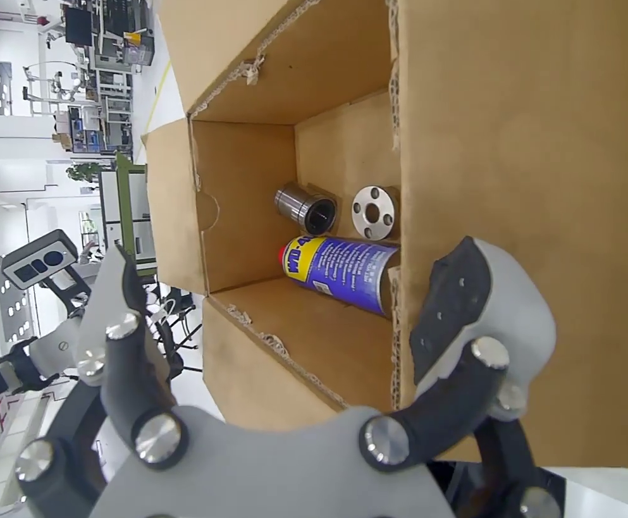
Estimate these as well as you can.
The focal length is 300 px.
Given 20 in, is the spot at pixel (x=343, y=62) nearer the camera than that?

yes

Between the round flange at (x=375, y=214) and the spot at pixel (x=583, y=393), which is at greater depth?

the round flange at (x=375, y=214)

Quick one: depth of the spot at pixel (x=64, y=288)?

roughly 12.0 in

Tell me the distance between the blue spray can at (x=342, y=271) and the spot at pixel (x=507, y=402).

roughly 9.0 in

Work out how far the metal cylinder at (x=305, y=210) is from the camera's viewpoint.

roughly 14.1 in

